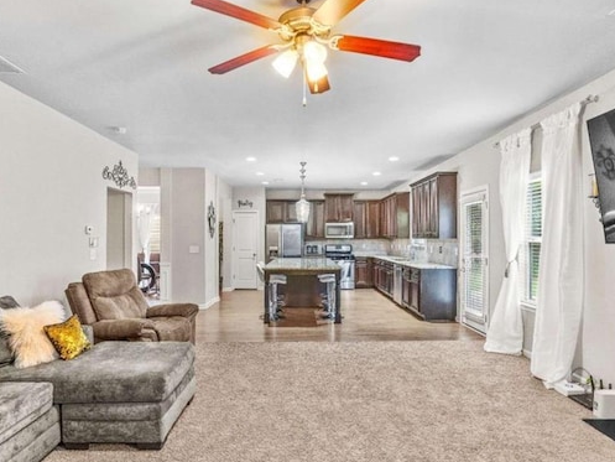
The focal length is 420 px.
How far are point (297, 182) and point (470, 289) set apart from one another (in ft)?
16.5

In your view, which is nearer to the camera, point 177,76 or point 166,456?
point 166,456

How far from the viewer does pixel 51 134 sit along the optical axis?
4.29 metres

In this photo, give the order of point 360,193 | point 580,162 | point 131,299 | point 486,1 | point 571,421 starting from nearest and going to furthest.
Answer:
point 486,1, point 571,421, point 580,162, point 131,299, point 360,193

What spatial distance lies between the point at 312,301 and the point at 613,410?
497cm

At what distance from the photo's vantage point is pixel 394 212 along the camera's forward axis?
32.6 ft

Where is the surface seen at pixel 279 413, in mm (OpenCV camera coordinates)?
(-221, 1413, 3267)

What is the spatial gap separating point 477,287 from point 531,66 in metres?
3.71

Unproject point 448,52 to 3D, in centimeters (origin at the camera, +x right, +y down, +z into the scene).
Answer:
(99, -125, 295)

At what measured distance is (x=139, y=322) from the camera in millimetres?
3799

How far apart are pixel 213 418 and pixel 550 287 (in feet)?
10.5

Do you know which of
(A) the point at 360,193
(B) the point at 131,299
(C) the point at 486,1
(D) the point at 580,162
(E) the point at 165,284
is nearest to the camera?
(C) the point at 486,1

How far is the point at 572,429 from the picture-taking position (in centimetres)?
297

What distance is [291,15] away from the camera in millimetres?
2122

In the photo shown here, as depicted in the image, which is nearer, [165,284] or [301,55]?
[301,55]

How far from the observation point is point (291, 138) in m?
5.51

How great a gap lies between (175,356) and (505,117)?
4134mm

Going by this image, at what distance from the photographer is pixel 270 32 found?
2.67 m

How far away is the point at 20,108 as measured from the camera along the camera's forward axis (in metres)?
3.79

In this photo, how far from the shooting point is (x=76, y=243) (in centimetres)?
475

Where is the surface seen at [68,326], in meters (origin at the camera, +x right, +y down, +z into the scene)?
(-1.84, 0.73, 3.23)

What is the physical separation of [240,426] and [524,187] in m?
3.78

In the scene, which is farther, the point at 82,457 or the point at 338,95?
the point at 338,95
